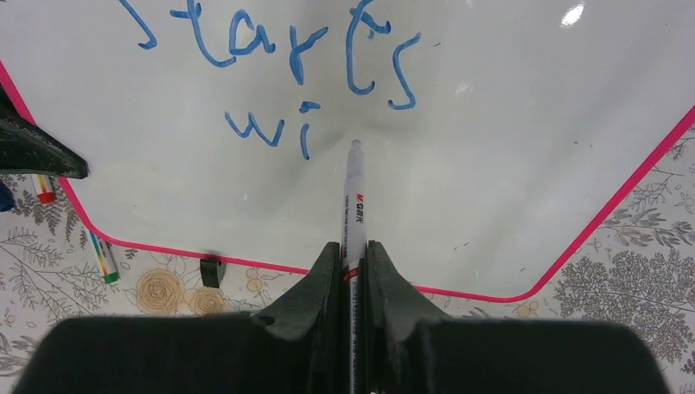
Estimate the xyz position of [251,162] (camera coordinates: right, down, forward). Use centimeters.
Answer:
(-5.7, -2.0, 22.4)

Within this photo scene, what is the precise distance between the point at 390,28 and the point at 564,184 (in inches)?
5.29

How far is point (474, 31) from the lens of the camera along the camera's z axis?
161 millimetres

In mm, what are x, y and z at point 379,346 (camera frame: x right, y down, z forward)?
(6, 30, 74)

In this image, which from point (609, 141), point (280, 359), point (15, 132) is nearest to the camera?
point (280, 359)

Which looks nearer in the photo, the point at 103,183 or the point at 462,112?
the point at 462,112

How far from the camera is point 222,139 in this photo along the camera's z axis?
21.4 cm

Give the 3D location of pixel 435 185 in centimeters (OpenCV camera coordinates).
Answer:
(5.2, -0.7, 22.3)

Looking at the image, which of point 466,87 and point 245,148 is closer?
point 466,87

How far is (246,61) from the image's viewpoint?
0.593 ft

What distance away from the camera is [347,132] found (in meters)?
0.203

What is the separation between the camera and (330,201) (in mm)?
241

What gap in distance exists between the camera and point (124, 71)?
0.623 feet

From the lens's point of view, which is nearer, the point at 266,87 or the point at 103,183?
the point at 266,87

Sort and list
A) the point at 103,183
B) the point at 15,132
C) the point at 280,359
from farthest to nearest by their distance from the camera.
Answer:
the point at 103,183
the point at 15,132
the point at 280,359

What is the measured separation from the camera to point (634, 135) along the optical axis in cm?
18.8

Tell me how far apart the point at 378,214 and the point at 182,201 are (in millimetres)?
131

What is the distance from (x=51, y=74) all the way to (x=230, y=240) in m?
0.142

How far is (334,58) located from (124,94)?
114 millimetres

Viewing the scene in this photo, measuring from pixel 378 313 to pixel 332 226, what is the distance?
0.177 meters

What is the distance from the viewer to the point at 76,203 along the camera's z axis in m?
0.264

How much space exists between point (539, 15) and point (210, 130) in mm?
171

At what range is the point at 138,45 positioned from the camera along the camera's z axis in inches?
7.09
